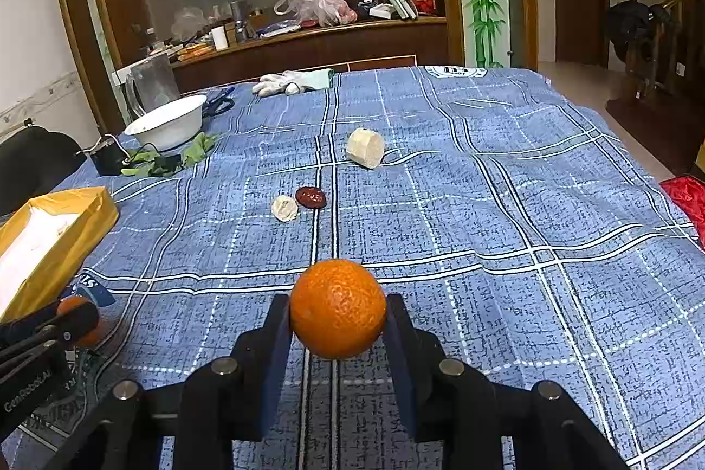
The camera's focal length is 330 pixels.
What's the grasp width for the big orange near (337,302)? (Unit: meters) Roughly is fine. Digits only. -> 0.03
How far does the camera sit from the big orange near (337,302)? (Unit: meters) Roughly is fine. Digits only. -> 0.10
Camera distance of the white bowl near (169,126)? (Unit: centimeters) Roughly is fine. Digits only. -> 44
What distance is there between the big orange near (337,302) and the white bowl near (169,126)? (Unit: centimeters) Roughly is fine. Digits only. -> 46
